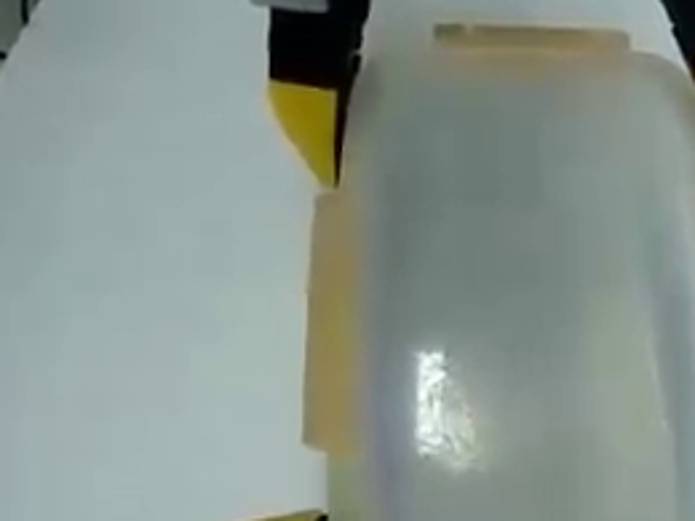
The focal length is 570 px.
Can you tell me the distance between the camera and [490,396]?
0.154 m

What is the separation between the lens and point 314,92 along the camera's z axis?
15.4cm

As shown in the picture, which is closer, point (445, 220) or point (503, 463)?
point (503, 463)

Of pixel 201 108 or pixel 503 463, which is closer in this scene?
pixel 503 463

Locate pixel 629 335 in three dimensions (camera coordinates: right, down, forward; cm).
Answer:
(8.1, 2.3, 14.8)

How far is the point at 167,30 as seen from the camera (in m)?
0.301

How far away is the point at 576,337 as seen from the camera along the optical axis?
0.152m

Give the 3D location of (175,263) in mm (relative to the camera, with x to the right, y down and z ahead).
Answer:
(-74, 1, 233)

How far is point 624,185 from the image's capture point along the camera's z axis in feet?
0.520

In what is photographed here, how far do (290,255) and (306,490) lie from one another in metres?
0.088

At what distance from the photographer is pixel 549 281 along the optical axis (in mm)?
159

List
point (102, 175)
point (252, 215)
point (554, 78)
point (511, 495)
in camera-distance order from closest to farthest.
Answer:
point (511, 495), point (554, 78), point (252, 215), point (102, 175)

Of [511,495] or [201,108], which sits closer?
[511,495]

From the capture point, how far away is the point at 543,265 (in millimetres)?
160

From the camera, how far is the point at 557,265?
159 millimetres

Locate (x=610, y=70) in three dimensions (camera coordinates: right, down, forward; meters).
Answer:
(0.084, -0.064, 0.164)

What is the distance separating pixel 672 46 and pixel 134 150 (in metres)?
0.274

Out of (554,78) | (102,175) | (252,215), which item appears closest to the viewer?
(554,78)

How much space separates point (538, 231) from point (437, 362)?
5.0 cm

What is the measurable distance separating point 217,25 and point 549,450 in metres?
0.269

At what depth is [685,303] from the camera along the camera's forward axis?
0.144 meters

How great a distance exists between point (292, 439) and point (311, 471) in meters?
0.013
